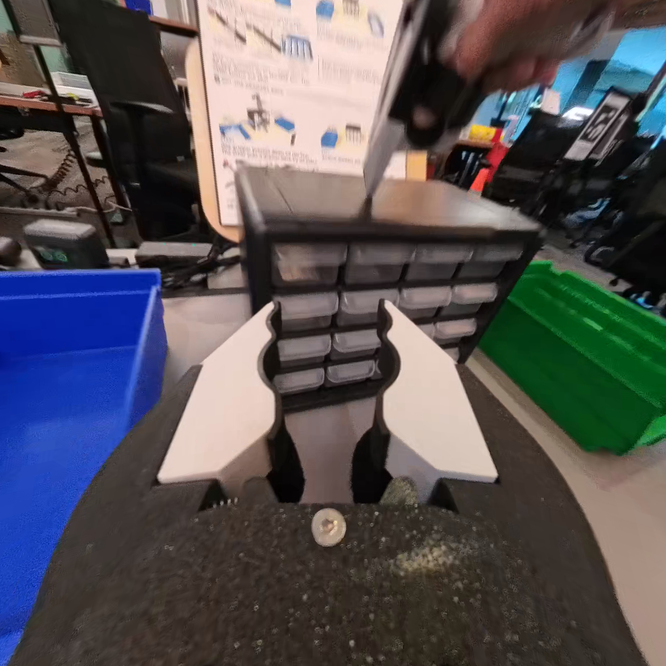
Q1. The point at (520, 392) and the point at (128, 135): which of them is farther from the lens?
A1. point at (128, 135)

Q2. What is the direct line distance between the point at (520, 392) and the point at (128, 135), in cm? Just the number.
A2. 165.5

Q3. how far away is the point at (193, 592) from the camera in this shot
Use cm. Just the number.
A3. 4.2

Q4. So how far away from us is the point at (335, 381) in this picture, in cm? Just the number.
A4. 30.0

